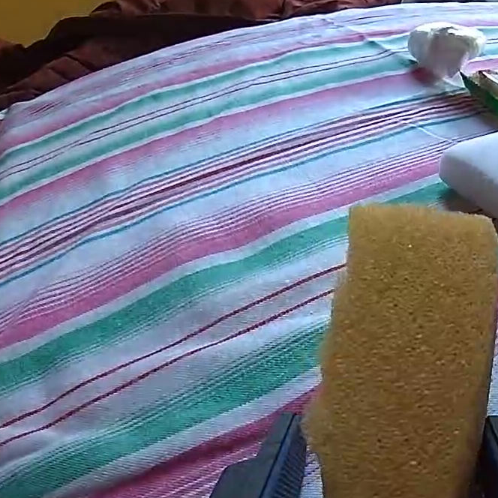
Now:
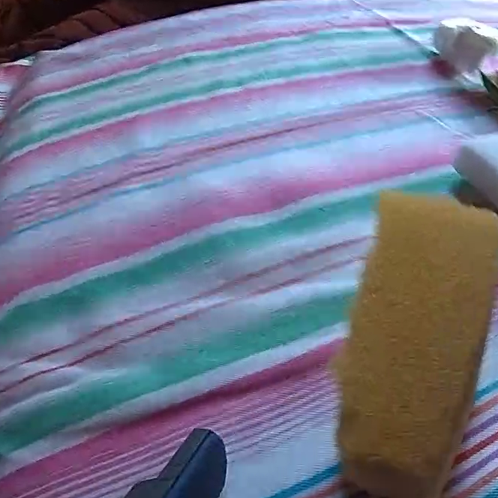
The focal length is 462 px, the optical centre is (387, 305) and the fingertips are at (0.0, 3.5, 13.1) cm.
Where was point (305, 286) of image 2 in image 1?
[287, 322]
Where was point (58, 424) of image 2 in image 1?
[35, 493]
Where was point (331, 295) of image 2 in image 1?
[315, 330]
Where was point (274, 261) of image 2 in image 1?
[254, 298]
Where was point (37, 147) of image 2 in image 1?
[10, 200]
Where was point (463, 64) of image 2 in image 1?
[442, 69]
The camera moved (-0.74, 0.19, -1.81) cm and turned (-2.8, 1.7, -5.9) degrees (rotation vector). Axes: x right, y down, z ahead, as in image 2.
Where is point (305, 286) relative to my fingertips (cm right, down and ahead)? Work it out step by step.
Match in image 1: (287, 322)
Lens distortion: small
Corrected for the turn = (287, 322) rotated by (2.8, -1.7, 5.9) degrees = (273, 288)
Shift in x = 273 - 305 = -32 px
Pixels from centre = 273 - 387 = -114 px
Depth = (focal length * move right - pixels from centre * move ahead) / shift = (462 * (-0.74) - (-114) * (-1.81)) / (-32) = (-341.88 - 206.34) / (-32) = -548.22 / (-32) = 17.1 cm
Right of the camera = (x - centre x) * depth / focal length = (305 - 387) * 17.1 / 462 = -3.0 cm
Down from the camera = (y - centre y) * depth / focal length = (286 - 305) * 17.1 / 462 = -0.7 cm
Offset = (right, down, depth) - fingertips = (-3.0, -0.7, 17.1) - (0.0, 3.5, 13.1) = (-3.0, -4.2, 4.0) cm
Between the fingers? no
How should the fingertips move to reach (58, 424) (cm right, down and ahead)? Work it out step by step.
Match in image 1: (35, 493)
Lens distortion: too large to triangulate
Estimated depth ≈ 11.7 cm
Right of the camera ≈ -10.6 cm
Down from the camera ≈ 3.8 cm
Offset = (right, down, depth) - fingertips = (-10.6, 3.8, 11.7) - (0.0, 3.5, 13.1) = (-10.6, 0.3, -1.4) cm
Between the fingers? no
